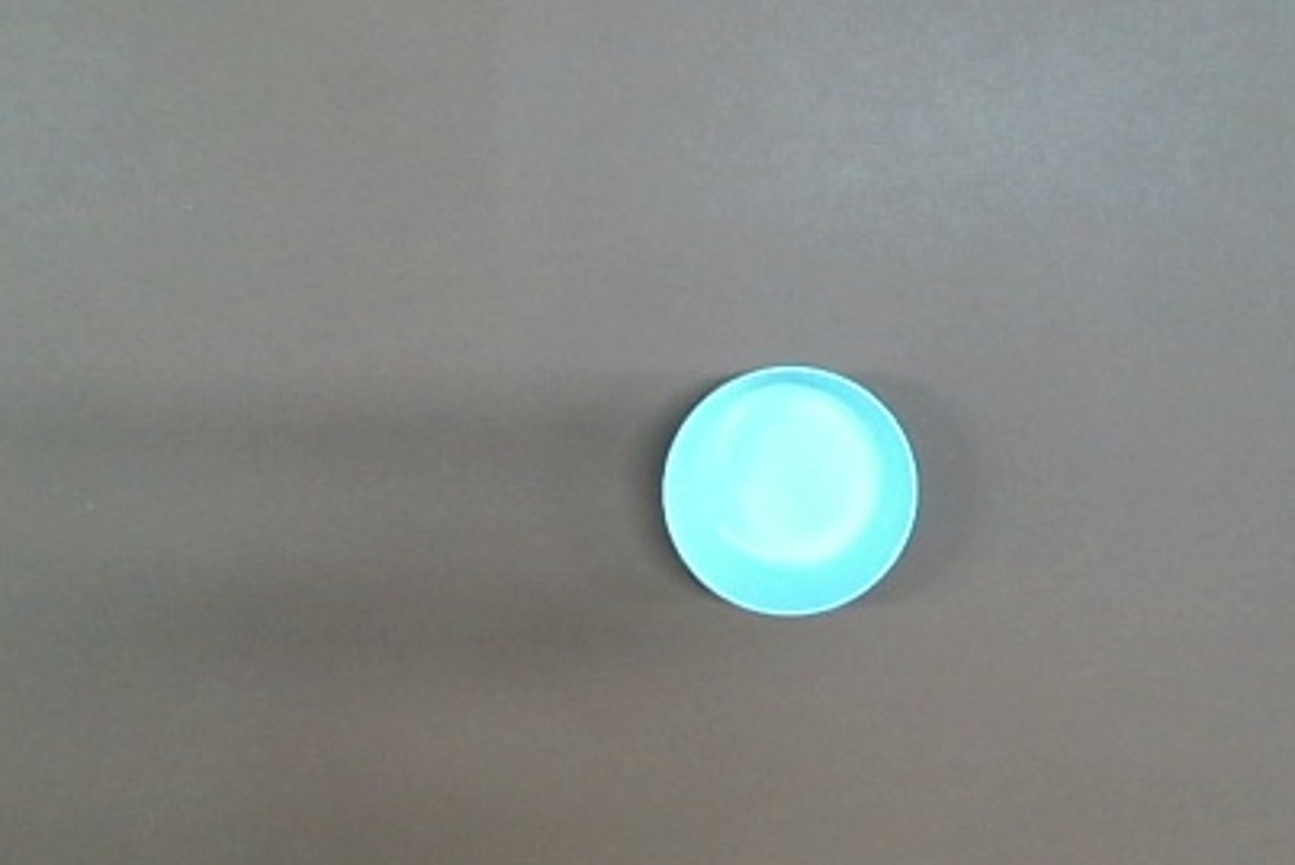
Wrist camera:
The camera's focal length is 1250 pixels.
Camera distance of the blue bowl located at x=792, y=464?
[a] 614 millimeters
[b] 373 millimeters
a
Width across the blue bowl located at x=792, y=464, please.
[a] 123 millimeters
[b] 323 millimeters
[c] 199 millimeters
a
